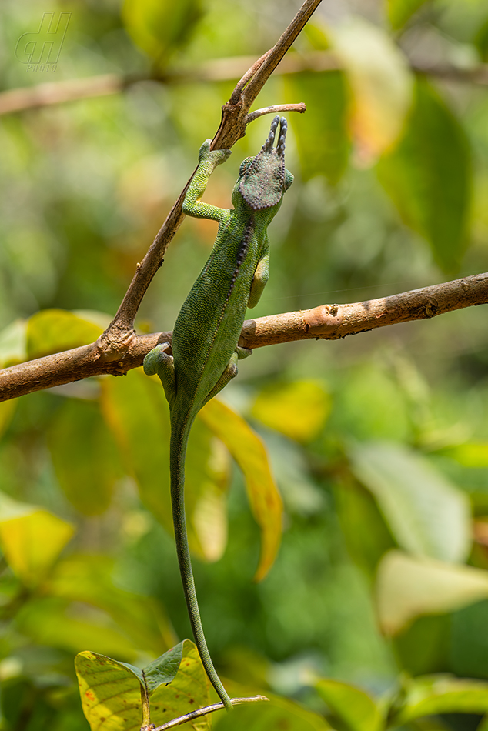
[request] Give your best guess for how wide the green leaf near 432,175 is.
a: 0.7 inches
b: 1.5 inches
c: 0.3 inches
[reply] b
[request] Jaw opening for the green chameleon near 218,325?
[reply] 0.7 inches
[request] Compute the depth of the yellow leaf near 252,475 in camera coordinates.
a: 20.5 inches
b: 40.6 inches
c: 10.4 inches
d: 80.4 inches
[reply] c
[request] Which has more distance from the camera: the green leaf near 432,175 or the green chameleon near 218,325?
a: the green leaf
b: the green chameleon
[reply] a
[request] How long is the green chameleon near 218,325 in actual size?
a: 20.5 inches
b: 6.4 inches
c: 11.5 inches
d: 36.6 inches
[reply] b
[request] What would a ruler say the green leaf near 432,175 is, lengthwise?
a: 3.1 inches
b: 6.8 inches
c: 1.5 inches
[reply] a
